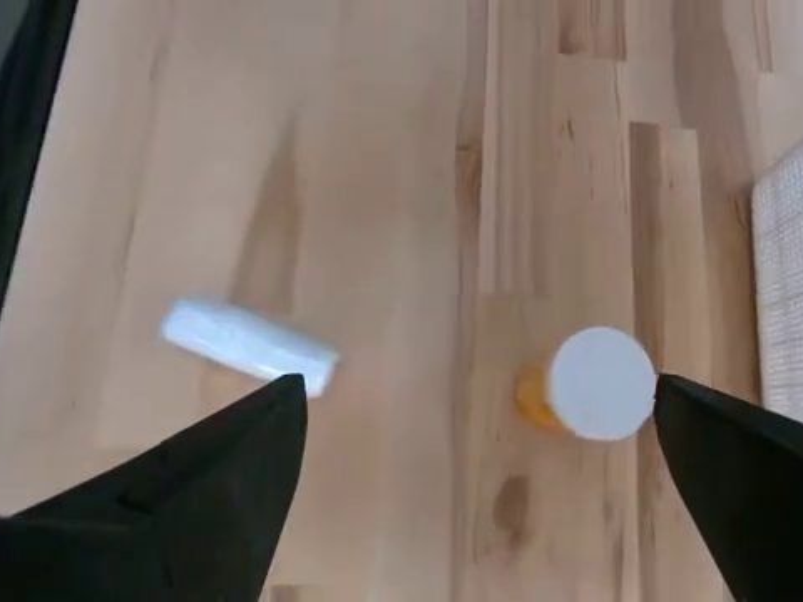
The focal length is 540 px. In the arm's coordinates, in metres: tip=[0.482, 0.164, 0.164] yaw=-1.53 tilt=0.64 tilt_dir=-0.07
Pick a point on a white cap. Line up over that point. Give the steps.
White cap: pixel (599, 385)
Spot straight below the gripper: (432, 430)
Offset right in the image ≈ 0.063 m
Offset up in the image ≈ 0.015 m
Image right, in the arm's axes = (cos(yaw), sin(yaw)) = (cos(-1.53), sin(-1.53)) = (0.041, -0.999)
Image up, in the arm's axes = (-sin(yaw), cos(yaw)) = (0.999, 0.041)
Move = offset right × image right + offset up × image up = 0.063 × (0.041, -0.999) + 0.015 × (0.999, 0.041) = (0.018, -0.062) m
Goal = tip + move = (0.482, 0.164) + (0.018, -0.062) = (0.500, 0.102) m
Distance to move = √(0.018² + (-0.062)²) = 0.065 m
Lined up before moving (within 0.02 m)? 0.065 ≥ 0.02, so no
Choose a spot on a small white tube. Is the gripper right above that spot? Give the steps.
Small white tube: pixel (248, 343)
Spot straight below the gripper: (432, 430)
Offset right in the image ≈ -0.086 m
Offset up in the image ≈ 0.037 m
Image right, in the arm's axes = (cos(yaw), sin(yaw)) = (cos(-1.53), sin(-1.53)) = (0.041, -0.999)
Image up, in the arm's axes = (-sin(yaw), cos(yaw)) = (0.999, 0.041)
Move = offset right × image right + offset up × image up = -0.086 × (0.041, -0.999) + 0.037 × (0.999, 0.041) = (0.033, 0.087) m
Goal = tip + move = (0.482, 0.164) + (0.033, 0.087) = (0.515, 0.251) m
Distance to move = √(0.033² + 0.087²) = 0.093 m
Lined up (within 0.02 m)? 0.093 ≥ 0.02, so no
